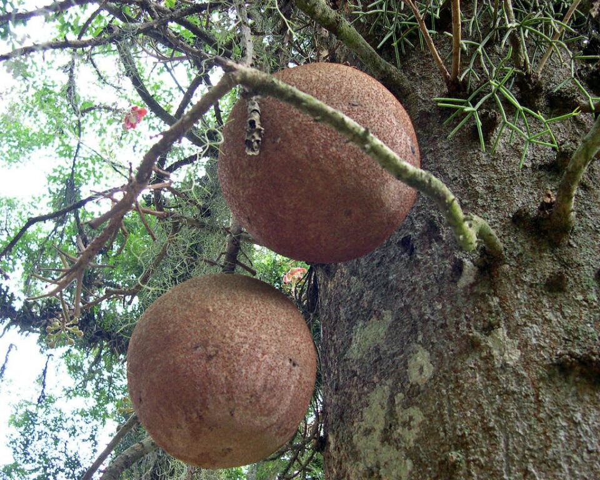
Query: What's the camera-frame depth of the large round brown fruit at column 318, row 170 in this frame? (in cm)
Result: 87.4 centimeters
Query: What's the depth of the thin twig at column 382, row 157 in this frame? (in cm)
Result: 75.5 centimeters
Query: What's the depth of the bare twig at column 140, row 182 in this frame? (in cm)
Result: 81.7 centimeters
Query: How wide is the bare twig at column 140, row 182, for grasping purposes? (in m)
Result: 0.013 meters
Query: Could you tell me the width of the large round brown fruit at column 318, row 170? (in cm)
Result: 20.1 centimeters
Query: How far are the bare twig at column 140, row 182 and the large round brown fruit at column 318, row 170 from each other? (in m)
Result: 0.174 meters
